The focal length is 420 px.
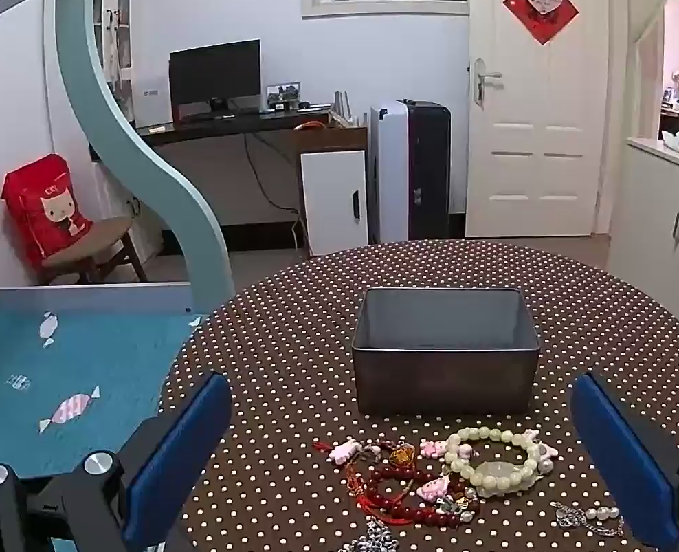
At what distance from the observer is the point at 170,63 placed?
1.956m

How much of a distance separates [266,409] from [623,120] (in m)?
2.528

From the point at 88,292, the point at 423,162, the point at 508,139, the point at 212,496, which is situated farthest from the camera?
the point at 508,139

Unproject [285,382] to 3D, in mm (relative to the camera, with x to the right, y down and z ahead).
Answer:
(-52, 98, 382)

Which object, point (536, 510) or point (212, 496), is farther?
point (212, 496)

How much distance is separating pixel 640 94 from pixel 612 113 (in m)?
0.267

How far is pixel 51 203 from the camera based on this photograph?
150.8 centimetres

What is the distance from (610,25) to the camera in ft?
5.515

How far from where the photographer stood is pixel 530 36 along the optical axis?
1792 millimetres

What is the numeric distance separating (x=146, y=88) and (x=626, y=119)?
109.83 inches

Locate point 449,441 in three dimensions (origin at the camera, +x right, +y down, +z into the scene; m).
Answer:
(0.078, 0.124, 0.288)

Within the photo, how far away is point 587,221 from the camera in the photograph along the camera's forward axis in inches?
87.86

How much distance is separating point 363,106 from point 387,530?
7.097ft

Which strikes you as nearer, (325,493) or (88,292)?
(325,493)

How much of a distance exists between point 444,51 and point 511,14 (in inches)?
16.57

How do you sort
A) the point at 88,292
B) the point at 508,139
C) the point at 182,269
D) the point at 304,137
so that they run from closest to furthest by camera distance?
the point at 88,292 → the point at 304,137 → the point at 508,139 → the point at 182,269

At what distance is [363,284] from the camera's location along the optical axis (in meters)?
0.537

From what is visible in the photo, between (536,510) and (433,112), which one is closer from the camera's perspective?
(536,510)

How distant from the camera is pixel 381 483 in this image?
27.5 cm

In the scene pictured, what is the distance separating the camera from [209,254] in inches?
36.07

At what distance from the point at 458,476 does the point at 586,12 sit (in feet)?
8.002

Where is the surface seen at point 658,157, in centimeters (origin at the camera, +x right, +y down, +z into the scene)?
(96.2, -35.9, 97.8)

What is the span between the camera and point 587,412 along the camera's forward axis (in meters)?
0.089
